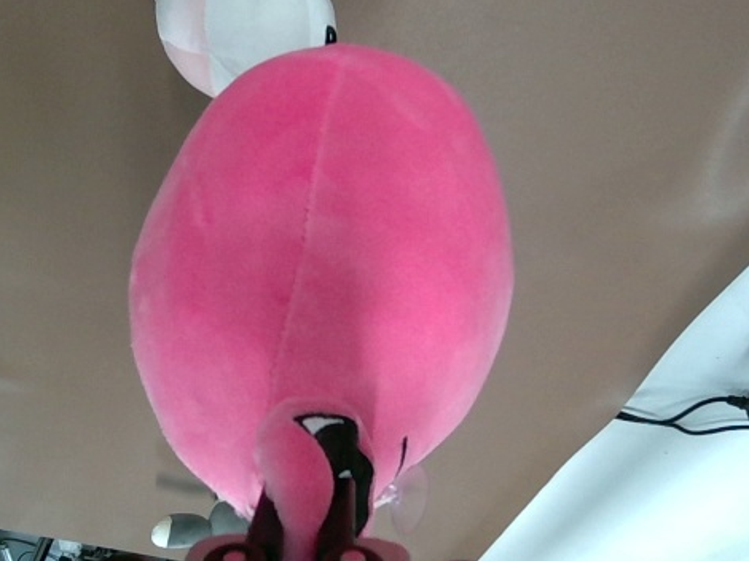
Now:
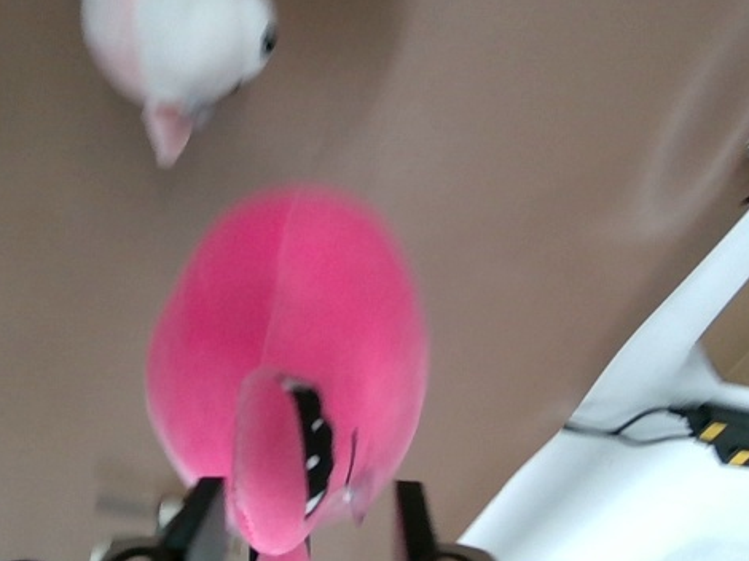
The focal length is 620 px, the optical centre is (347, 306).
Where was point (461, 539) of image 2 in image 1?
[510, 525]
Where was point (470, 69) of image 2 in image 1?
[529, 55]
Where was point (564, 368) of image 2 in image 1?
[620, 356]
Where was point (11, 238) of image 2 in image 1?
[81, 226]
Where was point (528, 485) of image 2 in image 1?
[579, 472]
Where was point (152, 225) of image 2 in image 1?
hidden
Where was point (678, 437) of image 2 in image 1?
[737, 428]
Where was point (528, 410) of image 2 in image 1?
[581, 397]
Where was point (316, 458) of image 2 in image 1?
moved
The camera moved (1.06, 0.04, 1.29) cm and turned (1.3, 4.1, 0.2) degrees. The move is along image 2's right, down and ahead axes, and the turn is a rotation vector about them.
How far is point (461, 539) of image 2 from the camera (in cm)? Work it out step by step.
Same point in image 1: (510, 525)
Lens distortion: small
With the camera's turn undone = (510, 525) rotated by (-1.3, -4.1, -0.2) degrees = (465, 537)
Disparity in x = 465 - 461 = 4 px, too small to triangulate
Depth ≈ 108.9 cm
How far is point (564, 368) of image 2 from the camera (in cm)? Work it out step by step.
Same point in image 1: (620, 356)
Lens distortion: small
With the camera's turn undone = (620, 356) rotated by (-1.3, -4.1, -0.2) degrees = (569, 368)
Disparity in x = 569 - 564 = 5 px, too small to triangulate
Depth ≈ 77.0 cm
